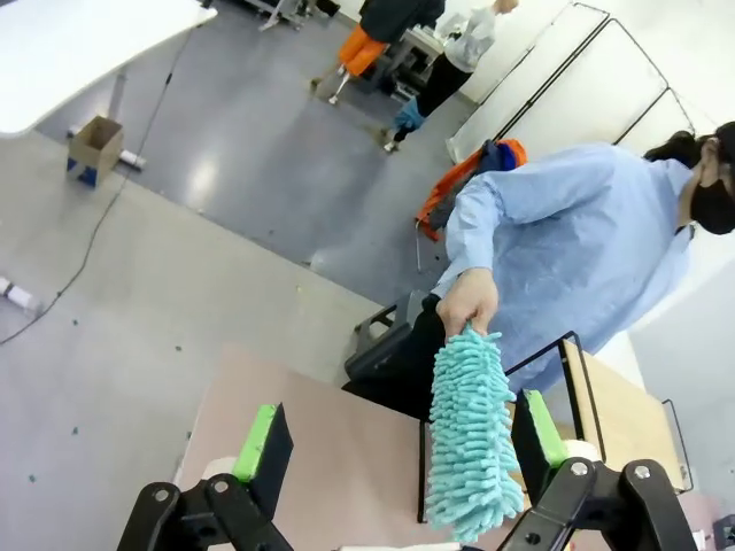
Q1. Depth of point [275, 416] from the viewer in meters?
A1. The z-distance from the camera to point [275, 416] is 0.13 meters.

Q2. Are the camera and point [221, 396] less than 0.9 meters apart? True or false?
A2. true

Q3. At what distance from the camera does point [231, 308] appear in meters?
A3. Measured from the camera, point [231, 308] is 1.66 meters away.

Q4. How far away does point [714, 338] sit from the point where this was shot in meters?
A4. The photo places point [714, 338] at a depth of 1.91 meters.

